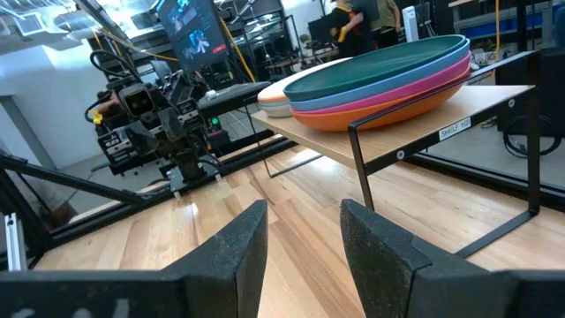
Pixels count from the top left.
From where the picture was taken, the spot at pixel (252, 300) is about 75 mm away.
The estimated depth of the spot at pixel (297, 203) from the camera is 499 mm.
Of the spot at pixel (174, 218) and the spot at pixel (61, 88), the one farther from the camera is the spot at pixel (61, 88).
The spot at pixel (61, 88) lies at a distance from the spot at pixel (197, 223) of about 5086 mm.
